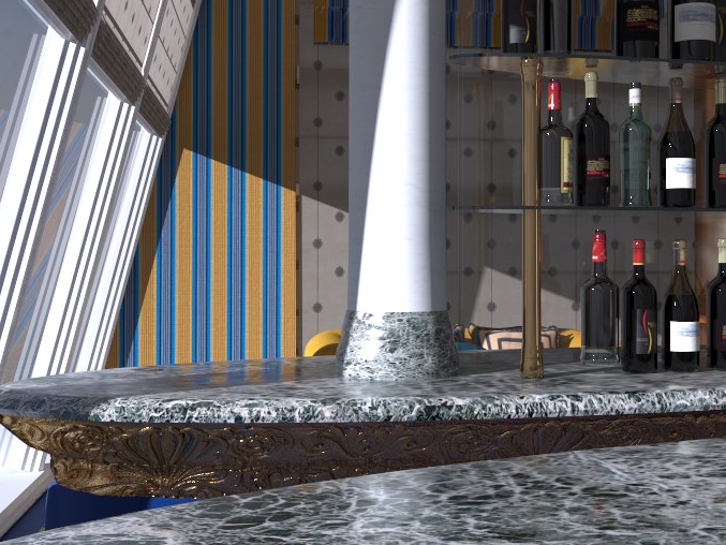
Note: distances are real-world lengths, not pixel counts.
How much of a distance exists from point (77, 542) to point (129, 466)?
0.81 metres

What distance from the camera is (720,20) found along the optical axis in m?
1.73

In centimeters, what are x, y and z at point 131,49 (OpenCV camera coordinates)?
(-121, -116, 496)

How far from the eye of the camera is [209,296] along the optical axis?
696cm

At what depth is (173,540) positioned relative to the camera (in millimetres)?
710

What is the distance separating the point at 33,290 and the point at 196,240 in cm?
1829

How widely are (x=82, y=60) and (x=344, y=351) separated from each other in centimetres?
269

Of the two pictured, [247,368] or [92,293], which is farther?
[92,293]

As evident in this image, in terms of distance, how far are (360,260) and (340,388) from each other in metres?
0.26

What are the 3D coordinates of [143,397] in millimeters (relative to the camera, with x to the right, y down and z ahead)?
(-331, 188, 1444)

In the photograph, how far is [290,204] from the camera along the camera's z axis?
7.02 meters

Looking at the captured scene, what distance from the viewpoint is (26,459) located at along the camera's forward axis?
17.6 feet

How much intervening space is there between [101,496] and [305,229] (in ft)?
18.3

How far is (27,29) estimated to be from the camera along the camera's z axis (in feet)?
77.9

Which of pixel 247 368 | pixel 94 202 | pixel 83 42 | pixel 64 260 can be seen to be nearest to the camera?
pixel 247 368

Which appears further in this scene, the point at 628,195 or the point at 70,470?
the point at 628,195

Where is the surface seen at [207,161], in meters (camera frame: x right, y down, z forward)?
(-1.14, -0.81, 6.95)

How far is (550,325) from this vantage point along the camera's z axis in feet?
5.92

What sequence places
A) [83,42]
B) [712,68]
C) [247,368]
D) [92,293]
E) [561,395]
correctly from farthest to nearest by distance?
[92,293] > [83,42] > [247,368] > [712,68] > [561,395]

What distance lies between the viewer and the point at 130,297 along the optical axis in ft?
22.7

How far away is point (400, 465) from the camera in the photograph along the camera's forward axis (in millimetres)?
1472

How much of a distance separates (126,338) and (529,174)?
5659 millimetres

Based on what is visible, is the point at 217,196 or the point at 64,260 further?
the point at 64,260
